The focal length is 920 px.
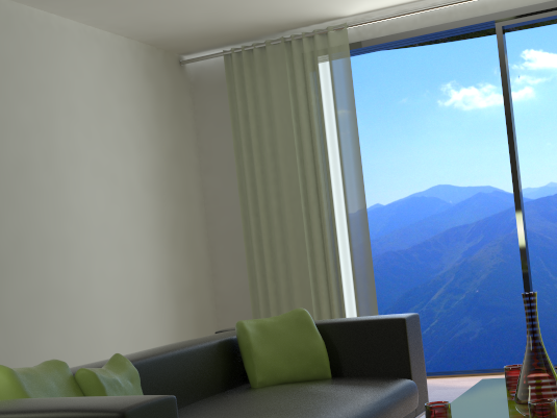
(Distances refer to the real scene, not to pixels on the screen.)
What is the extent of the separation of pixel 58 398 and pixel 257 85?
4.81m

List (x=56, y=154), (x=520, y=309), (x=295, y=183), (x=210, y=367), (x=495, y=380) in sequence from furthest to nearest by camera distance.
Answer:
(x=520, y=309)
(x=295, y=183)
(x=56, y=154)
(x=210, y=367)
(x=495, y=380)

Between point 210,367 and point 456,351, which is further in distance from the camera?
point 456,351

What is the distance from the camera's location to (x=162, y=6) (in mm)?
5973

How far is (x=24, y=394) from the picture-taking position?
2638 millimetres

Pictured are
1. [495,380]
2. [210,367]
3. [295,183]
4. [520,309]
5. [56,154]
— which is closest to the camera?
[495,380]

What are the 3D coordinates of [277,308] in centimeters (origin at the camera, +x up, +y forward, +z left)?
(-75, 695, 1)

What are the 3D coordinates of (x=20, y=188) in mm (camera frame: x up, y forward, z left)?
(118, 5362, 1488)

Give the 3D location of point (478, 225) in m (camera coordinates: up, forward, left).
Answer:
(-0.23, 12.45, -2.70)

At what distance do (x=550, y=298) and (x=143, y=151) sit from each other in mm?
7367

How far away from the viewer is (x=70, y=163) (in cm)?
583

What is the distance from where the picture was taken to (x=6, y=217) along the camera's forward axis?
5.22 meters

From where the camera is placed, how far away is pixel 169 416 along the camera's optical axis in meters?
2.31

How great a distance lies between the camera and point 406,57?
1270cm

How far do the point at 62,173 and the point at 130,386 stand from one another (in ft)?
9.06

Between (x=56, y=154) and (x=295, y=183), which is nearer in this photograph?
(x=56, y=154)

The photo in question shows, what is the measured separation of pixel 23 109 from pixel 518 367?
11.3 feet

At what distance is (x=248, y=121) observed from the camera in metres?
7.07

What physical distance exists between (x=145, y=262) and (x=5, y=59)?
5.68ft

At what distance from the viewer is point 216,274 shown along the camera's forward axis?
23.9 feet

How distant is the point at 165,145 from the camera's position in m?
6.91

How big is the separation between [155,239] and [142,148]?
2.13 ft
